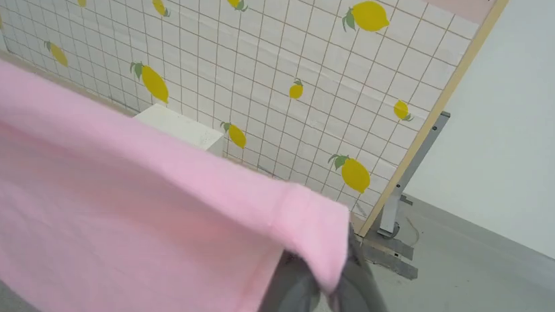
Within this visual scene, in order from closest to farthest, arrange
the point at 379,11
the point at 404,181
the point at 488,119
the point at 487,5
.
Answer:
the point at 487,5 < the point at 379,11 < the point at 488,119 < the point at 404,181

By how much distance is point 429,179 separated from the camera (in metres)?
0.941

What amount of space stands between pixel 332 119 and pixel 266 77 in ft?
0.589

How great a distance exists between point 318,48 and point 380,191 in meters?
0.373

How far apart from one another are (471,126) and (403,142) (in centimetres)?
23.8

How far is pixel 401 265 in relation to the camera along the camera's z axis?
892 millimetres

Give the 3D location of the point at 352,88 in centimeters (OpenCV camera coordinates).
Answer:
(16.0, -14.2, 70.8)

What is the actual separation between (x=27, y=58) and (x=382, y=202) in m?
1.179

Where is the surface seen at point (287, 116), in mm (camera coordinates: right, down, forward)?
(27, -95, 819)

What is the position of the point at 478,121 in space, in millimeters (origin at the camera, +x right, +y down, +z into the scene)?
(503, -89, 794)

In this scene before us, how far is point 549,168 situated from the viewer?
773 millimetres

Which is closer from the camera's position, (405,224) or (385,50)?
(385,50)

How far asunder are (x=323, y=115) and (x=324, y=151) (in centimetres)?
9.7

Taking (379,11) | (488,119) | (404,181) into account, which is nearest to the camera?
(379,11)

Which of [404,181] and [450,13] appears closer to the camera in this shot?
[450,13]

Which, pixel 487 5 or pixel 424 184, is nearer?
pixel 487 5

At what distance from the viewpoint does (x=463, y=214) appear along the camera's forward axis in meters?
0.949

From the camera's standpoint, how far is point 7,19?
1.069 m

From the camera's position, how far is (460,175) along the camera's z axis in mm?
891

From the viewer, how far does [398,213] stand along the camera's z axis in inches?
40.27

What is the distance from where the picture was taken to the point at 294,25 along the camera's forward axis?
0.694m

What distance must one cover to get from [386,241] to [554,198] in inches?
18.13

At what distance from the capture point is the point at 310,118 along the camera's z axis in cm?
79.1
